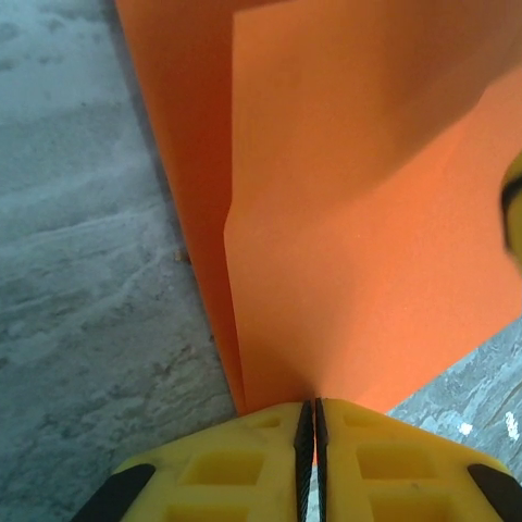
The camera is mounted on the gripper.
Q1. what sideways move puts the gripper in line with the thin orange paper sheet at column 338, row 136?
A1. 0.5 cm to the right

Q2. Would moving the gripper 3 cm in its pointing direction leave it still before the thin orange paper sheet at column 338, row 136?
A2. No

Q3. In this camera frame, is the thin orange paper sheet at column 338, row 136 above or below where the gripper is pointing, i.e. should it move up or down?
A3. Up

